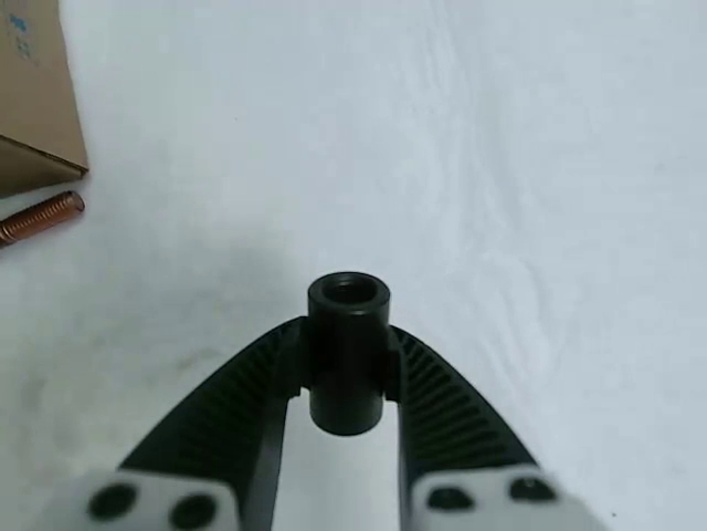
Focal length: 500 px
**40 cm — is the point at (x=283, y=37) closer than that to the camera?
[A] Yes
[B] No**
A

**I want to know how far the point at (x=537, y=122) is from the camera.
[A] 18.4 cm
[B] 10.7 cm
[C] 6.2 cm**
A

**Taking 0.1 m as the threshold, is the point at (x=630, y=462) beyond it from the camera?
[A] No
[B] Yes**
B

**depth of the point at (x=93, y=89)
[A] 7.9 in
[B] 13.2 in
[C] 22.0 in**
A

